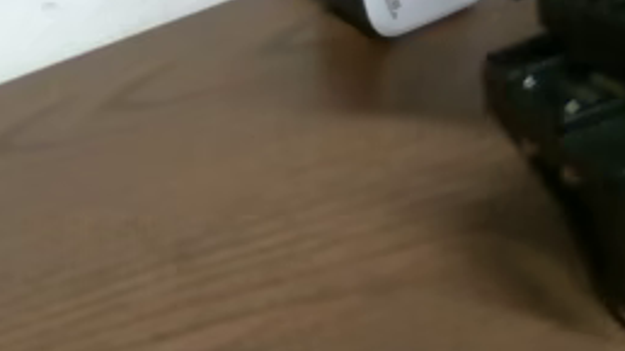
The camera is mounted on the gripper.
Report the depth value at the spot at [69, 88].
[a] 12.0 inches [b] 39.2 inches [c] 21.6 inches [d] 70.9 inches
c
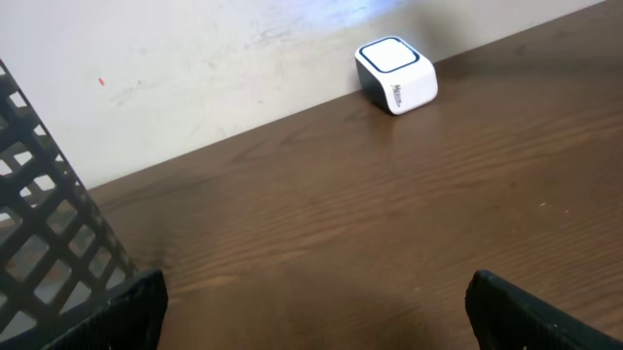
Report the depth value at the spot at [57, 268].
[a] 7.8 inches [b] 5.1 inches
a
